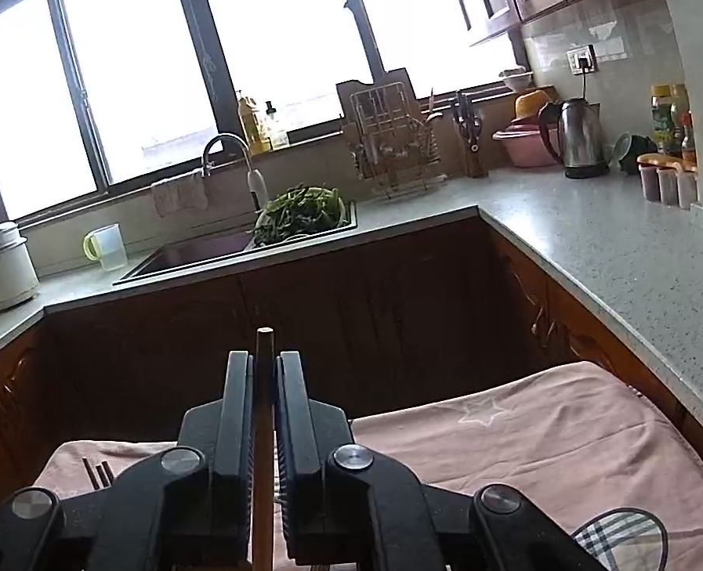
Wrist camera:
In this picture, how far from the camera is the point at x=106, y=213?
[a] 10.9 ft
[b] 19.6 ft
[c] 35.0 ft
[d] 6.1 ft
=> d
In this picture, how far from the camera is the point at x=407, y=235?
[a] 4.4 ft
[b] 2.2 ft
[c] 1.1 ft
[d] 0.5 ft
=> a
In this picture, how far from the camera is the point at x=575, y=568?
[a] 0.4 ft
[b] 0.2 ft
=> b
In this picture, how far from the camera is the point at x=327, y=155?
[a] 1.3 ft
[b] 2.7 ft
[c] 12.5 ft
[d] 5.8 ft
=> d
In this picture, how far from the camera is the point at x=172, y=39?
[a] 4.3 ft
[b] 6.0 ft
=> b
